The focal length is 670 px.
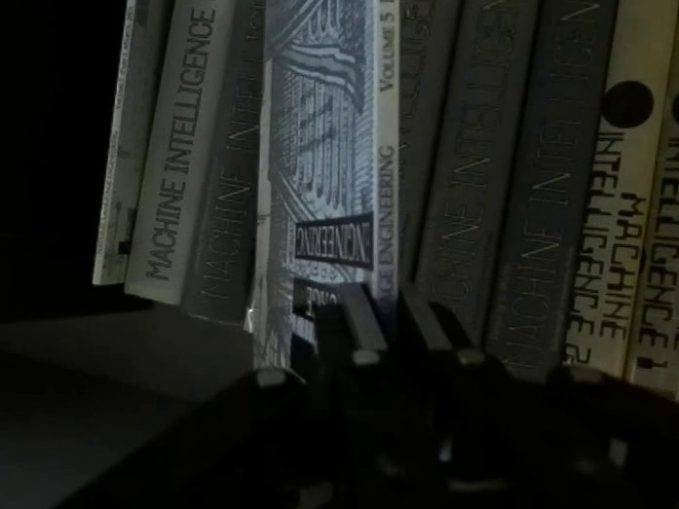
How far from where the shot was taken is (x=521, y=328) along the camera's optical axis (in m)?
0.36

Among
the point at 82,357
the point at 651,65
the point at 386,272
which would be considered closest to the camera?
the point at 386,272

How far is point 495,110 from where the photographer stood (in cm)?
35.9

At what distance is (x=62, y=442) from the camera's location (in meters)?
0.41

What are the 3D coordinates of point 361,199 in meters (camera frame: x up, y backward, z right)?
(0.014, -0.167, 0.005)

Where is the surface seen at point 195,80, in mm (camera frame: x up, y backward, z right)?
(104, -389, -86)

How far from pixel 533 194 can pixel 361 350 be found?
0.826 ft

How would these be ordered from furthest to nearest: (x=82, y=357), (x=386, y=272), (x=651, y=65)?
(x=82, y=357), (x=651, y=65), (x=386, y=272)

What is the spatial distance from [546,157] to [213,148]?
0.18 m

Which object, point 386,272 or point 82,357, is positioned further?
point 82,357

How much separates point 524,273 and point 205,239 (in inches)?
6.89

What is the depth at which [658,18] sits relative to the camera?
0.35m

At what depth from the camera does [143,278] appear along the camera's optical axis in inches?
15.49

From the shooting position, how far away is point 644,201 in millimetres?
350

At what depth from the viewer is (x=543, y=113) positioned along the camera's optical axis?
35.8 cm

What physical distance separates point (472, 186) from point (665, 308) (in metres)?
0.11

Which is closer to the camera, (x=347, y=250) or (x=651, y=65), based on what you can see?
(x=347, y=250)

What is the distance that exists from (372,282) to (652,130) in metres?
0.24

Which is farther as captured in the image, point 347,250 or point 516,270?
point 516,270

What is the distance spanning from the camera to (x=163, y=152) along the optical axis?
0.39m

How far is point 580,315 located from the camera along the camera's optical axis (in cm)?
35.7

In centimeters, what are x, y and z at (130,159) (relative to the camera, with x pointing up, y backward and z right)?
(5.6, -37.9, -12.3)

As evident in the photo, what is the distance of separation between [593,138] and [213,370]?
13.30 inches
